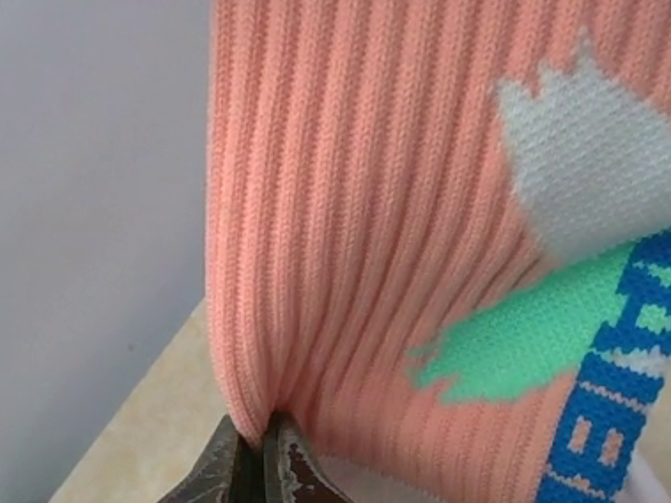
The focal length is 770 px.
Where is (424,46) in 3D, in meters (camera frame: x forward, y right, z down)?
(0.105, 0.011, -0.027)

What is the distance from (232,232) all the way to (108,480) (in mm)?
617

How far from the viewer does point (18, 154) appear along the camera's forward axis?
2.221 ft

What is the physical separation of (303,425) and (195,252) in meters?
0.685

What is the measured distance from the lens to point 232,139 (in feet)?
0.364

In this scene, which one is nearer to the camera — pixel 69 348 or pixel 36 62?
pixel 36 62

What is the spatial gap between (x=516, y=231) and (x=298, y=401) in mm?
47

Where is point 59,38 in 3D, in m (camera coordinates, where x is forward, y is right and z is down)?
(0.677, -0.244, -0.187)

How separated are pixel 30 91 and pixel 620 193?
2.155ft

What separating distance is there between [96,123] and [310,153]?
0.649 meters

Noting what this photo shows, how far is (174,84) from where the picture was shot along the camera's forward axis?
749 mm

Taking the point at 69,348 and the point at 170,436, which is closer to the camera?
the point at 170,436

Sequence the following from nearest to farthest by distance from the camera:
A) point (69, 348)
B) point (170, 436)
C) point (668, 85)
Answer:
point (668, 85) → point (170, 436) → point (69, 348)

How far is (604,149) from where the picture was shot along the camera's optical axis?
106mm

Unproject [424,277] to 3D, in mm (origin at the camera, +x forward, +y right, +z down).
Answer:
(118, 13, 4)

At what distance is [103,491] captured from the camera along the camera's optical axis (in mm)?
659

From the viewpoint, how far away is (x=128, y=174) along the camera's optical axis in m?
0.741

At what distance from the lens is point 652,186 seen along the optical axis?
0.107m

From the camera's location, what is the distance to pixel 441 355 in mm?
125

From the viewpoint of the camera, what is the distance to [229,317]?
0.119 metres

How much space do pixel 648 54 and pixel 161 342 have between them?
2.448 ft

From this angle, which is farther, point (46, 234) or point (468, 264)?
point (46, 234)

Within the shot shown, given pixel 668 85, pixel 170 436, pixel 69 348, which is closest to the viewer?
pixel 668 85
